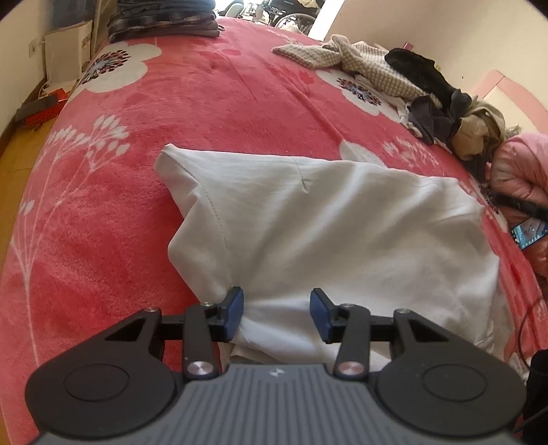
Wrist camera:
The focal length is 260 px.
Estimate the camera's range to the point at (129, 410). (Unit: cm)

4.2

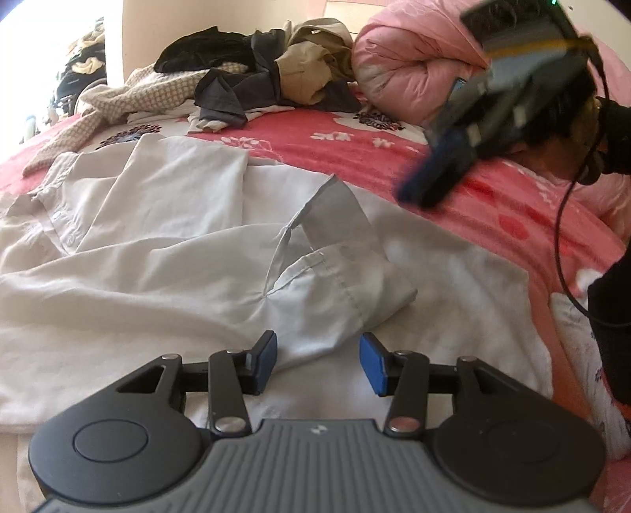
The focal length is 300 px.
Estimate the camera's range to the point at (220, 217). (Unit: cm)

23.1

